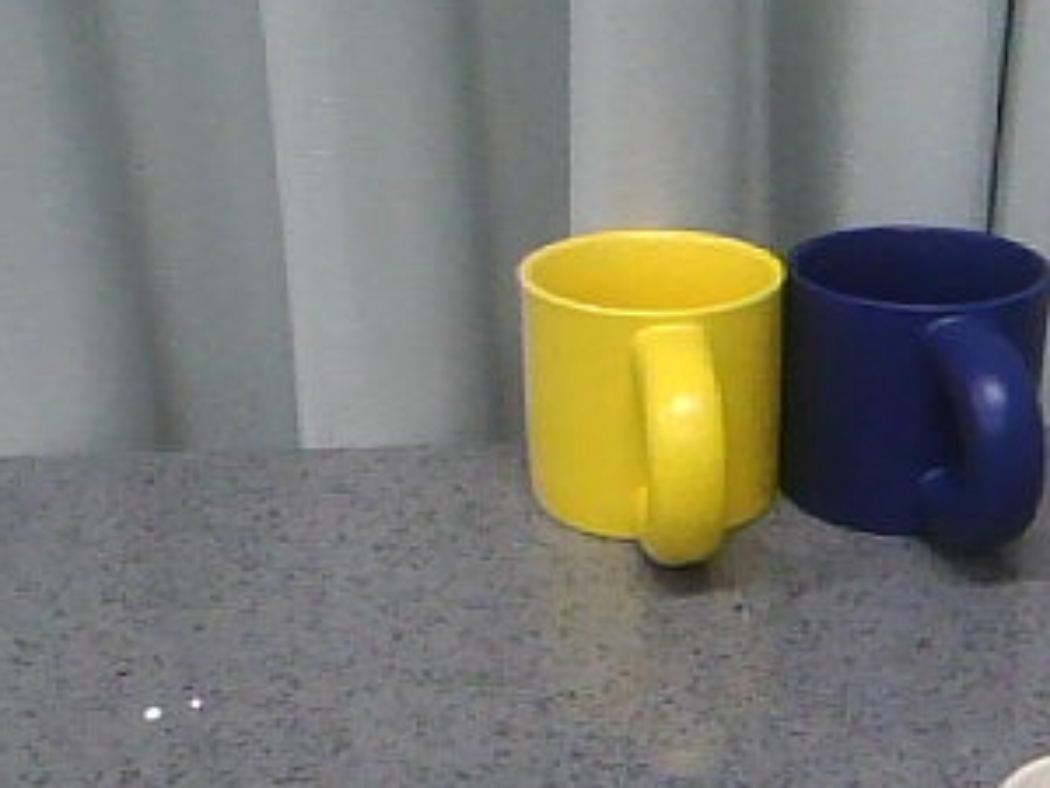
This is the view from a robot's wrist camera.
Measured across, the yellow mug at pixel [649, 327] comes to 3.3 in.
The distance from the camera to the blue mug at pixel [911, 323] is 21.2 in.
